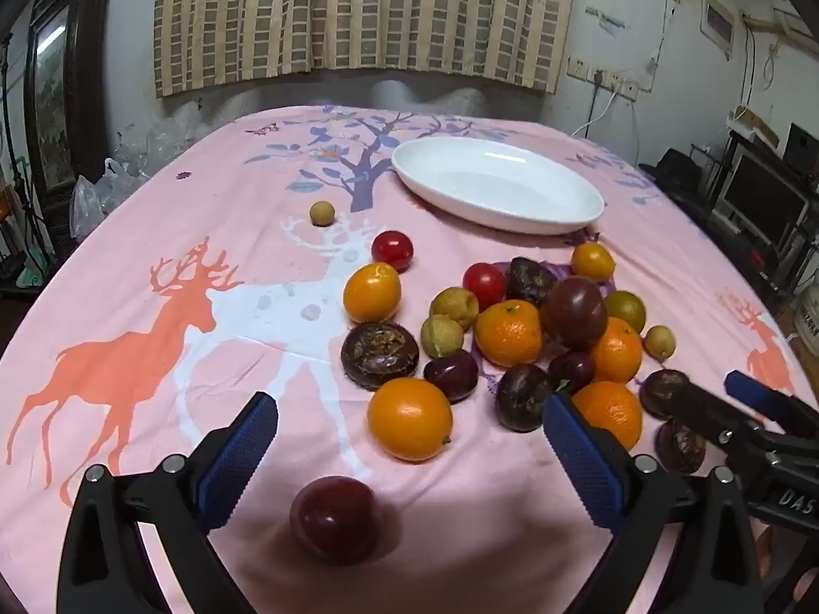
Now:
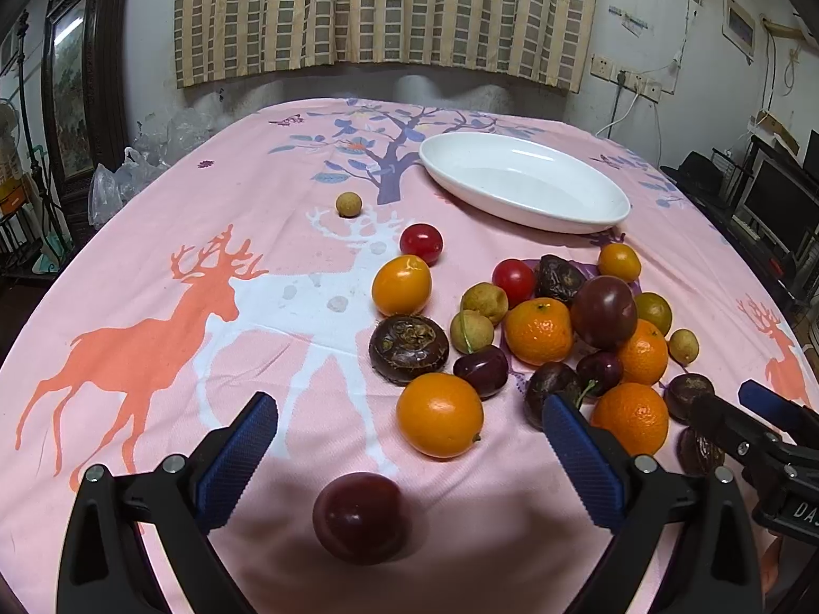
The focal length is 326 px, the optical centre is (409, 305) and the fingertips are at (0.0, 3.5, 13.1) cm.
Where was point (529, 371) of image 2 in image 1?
[500, 373]
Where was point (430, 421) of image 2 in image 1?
[399, 425]
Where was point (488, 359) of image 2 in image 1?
[456, 362]
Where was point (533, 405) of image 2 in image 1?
[504, 406]
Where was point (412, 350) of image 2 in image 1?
[382, 356]
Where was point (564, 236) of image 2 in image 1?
[537, 237]
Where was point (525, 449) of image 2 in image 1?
[498, 450]
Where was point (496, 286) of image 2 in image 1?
[466, 290]
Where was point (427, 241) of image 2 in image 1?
[397, 248]
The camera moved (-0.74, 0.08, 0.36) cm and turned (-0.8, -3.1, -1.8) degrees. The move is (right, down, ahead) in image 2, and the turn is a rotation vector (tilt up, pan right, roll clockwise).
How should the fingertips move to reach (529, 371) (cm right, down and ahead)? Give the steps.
In image 1: (500, 373)
Lens distortion: too large to triangulate
Estimated depth ≈ 17.8 cm
Right of the camera ≈ 7.0 cm
Down from the camera ≈ 3.9 cm
From the fingertips = (right, down, depth) − fingertips = (7.0, 3.9, 17.8) − (0.0, 3.5, 13.1) = (7.0, 0.4, 4.7) cm
Would closing now pinch that exact spot? no
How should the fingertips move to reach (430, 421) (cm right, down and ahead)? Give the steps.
In image 1: (399, 425)
Lens distortion: too large to triangulate
Estimated depth ≈ 12.6 cm
Right of the camera ≈ 0.9 cm
Down from the camera ≈ 4.7 cm
From the fingertips = (right, down, depth) − fingertips = (0.9, 4.7, 12.6) − (0.0, 3.5, 13.1) = (0.9, 1.2, -0.5) cm
Would closing now pinch that exact spot? maybe
